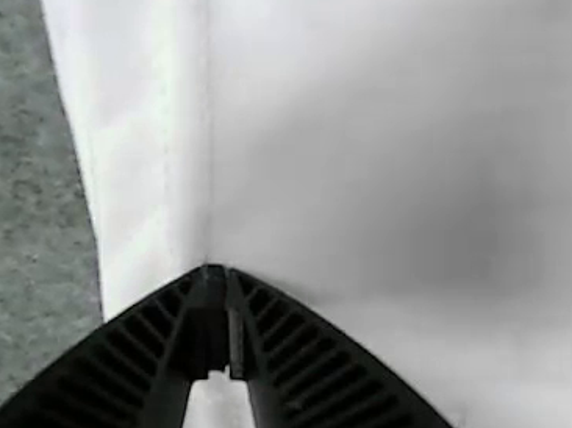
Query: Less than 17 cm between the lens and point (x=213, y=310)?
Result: yes
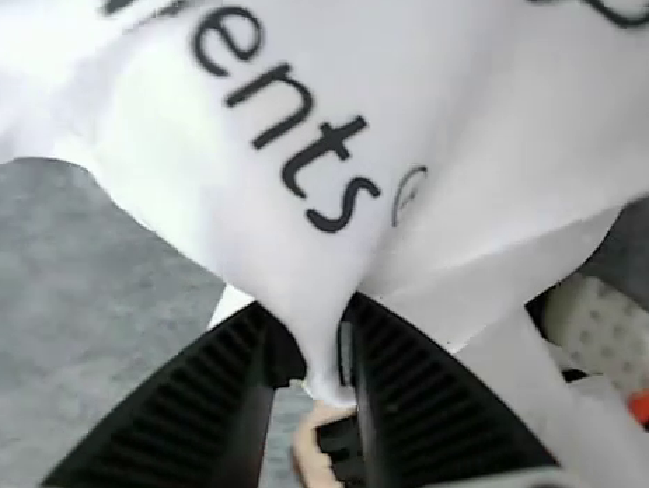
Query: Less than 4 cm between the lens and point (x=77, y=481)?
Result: no
